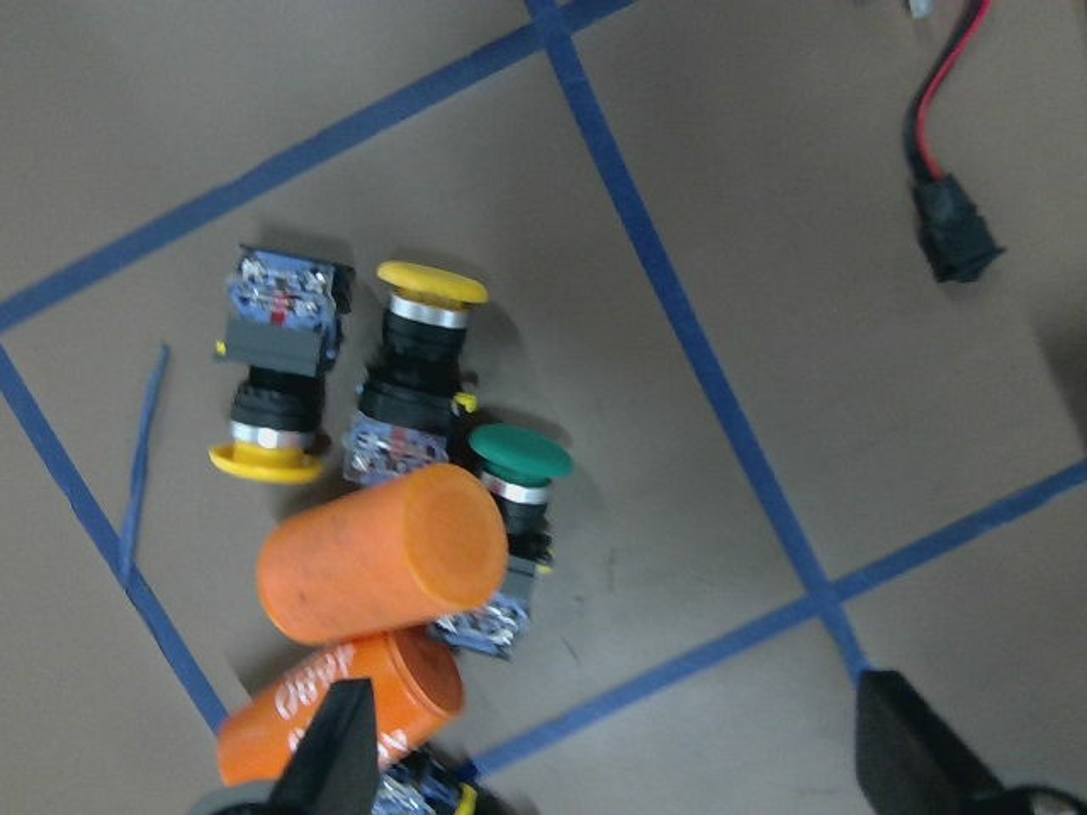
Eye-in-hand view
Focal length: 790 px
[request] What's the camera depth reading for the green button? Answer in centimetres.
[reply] 27.3
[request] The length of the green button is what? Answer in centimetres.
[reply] 3.8
